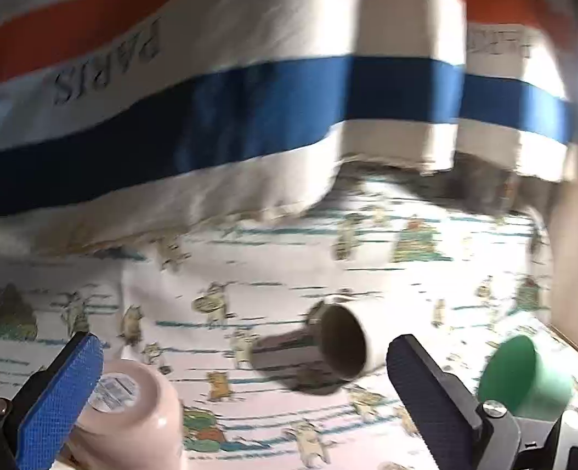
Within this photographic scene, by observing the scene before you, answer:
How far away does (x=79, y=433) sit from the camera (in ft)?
0.445

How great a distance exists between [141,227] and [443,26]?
333mm

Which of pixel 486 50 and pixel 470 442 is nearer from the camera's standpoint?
pixel 470 442

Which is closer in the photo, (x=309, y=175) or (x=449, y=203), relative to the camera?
(x=309, y=175)

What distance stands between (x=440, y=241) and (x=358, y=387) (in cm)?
21.9

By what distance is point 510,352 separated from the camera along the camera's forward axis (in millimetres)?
273

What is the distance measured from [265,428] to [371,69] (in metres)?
0.343

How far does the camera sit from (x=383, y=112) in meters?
0.305

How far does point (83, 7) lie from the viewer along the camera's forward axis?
0.213 m

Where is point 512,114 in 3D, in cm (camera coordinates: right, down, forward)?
(29.4, -15.2, 34.5)

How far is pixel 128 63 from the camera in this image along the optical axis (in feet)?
0.727

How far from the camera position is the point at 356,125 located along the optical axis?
31.7 cm

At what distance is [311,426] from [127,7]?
40.7 centimetres

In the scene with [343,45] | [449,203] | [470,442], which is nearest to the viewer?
[470,442]

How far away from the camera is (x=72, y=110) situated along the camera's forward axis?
234 millimetres

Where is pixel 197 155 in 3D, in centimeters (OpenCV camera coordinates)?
(-6.1, -5.4, 21.6)

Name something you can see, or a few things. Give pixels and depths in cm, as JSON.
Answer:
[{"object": "pink cup", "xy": [134, 425], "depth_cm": 15.1}]

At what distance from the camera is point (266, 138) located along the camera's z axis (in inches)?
8.76
